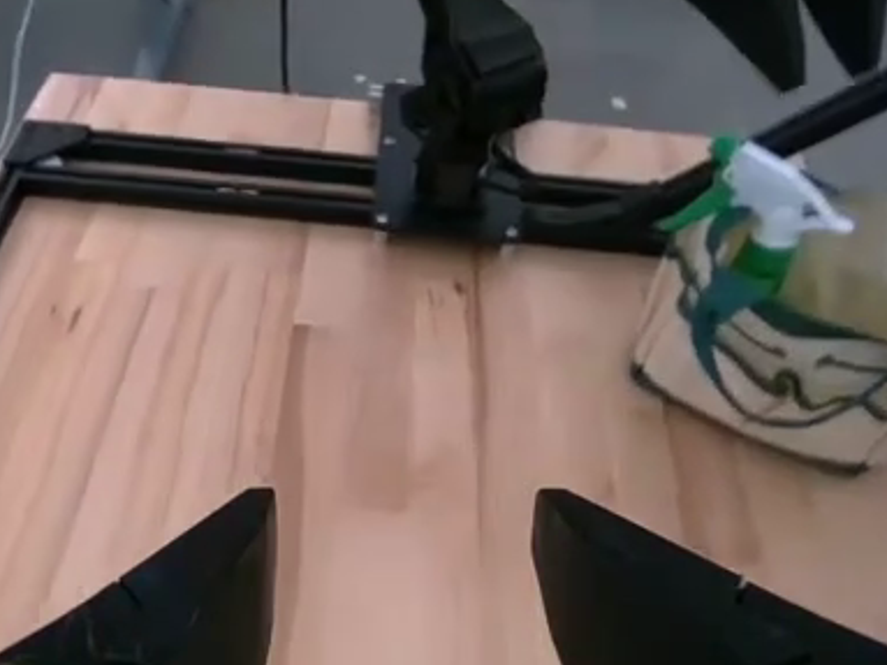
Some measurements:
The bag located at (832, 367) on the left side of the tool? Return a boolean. false
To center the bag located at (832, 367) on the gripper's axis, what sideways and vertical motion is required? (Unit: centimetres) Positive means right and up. 27.4, -7.5
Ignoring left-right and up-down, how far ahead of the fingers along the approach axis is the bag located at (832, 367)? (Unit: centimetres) 31.8
